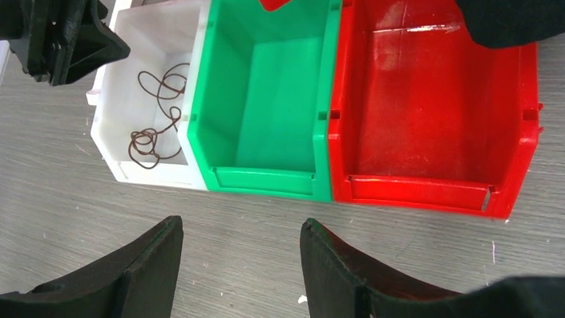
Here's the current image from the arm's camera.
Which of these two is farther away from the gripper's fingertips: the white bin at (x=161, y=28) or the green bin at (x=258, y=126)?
white bin
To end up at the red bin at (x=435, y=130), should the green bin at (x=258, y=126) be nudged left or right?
right
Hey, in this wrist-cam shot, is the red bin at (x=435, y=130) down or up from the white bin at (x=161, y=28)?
down
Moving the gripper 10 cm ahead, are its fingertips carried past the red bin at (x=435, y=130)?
no
